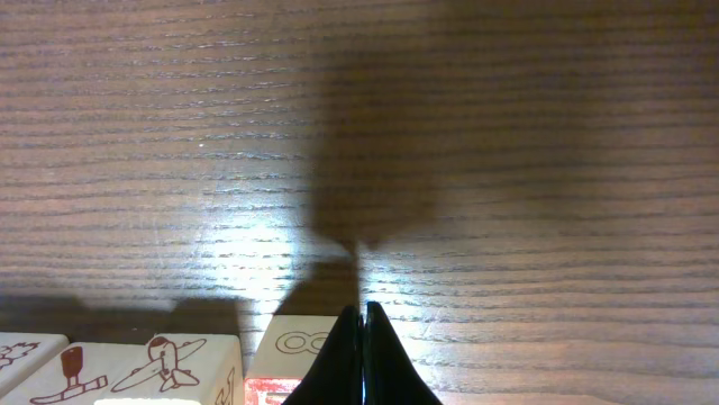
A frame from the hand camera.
Q: How far does the camera sit from point 643,34?
a. 32 millimetres b. 100 millimetres c. 57 millimetres d. 18 millimetres
A: b. 100 millimetres
Q: I'd like the distance from the camera to point 46,218.
a. 185 millimetres b. 117 millimetres
A: b. 117 millimetres
Q: How far off is point 582,312 from whoever took this picture?
a. 256 millimetres b. 549 millimetres c. 1175 millimetres d. 120 millimetres
A: d. 120 millimetres
